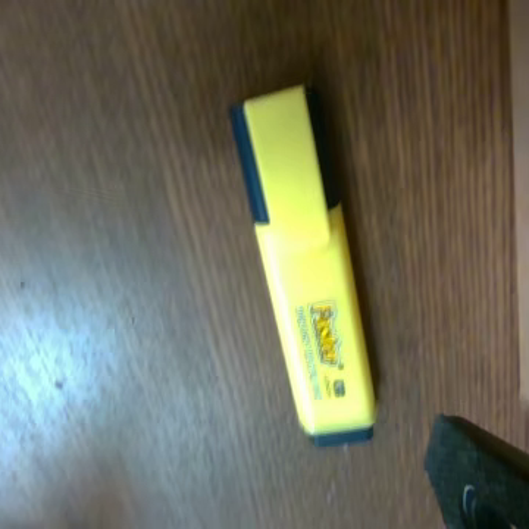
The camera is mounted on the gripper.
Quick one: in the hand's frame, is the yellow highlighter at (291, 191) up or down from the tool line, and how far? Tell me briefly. It's 3.5 cm up in the gripper's frame.
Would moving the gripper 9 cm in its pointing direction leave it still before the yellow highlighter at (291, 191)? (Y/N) N
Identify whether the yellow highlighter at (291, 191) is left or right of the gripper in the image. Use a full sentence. Relative to the gripper, the yellow highlighter at (291, 191) is on the right.
